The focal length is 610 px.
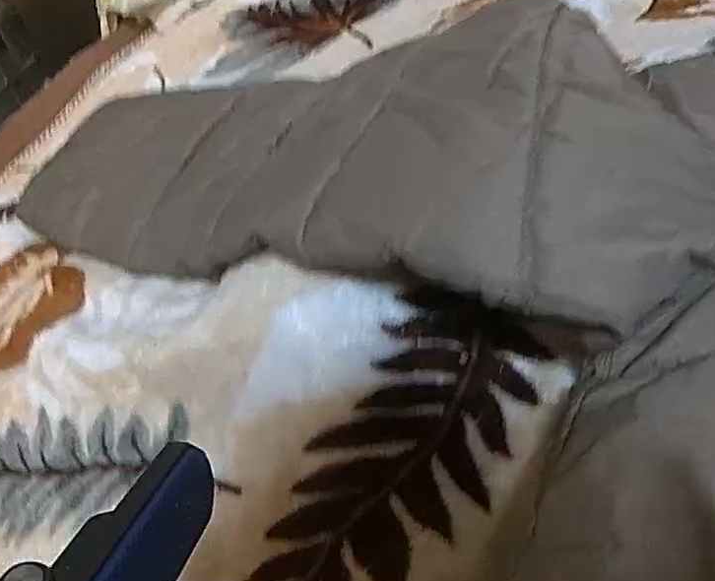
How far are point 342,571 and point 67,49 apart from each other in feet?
3.360

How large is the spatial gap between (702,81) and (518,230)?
0.167m

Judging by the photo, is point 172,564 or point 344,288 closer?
point 172,564

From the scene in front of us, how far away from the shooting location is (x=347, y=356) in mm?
197

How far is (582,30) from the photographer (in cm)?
21.2

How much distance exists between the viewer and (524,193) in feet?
0.543

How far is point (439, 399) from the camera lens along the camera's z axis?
0.641 feet

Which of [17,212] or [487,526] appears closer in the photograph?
[487,526]

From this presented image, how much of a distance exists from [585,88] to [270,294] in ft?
0.424

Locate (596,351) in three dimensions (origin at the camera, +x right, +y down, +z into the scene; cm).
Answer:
(7.1, 1.9, 17.1)

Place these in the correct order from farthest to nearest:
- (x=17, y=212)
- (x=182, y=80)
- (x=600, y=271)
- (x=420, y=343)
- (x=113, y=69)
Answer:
(x=113, y=69) → (x=182, y=80) → (x=17, y=212) → (x=420, y=343) → (x=600, y=271)

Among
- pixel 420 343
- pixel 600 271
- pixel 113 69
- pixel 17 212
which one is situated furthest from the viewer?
pixel 113 69

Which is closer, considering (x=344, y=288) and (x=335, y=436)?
(x=335, y=436)

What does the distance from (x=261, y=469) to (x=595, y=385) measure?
11.0cm

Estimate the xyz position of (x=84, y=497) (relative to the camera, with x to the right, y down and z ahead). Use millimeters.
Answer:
(-115, 84, 222)

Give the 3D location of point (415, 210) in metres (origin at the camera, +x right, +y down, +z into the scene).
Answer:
(0.017, -0.024, 0.177)

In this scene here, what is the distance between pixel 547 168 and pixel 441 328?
2.79 inches

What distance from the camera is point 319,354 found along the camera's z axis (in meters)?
0.198

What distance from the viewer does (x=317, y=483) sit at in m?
0.181

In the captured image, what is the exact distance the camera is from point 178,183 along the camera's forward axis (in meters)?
0.322

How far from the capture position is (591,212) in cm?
16.0

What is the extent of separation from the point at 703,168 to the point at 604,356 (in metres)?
0.070

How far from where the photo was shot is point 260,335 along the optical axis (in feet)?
0.685
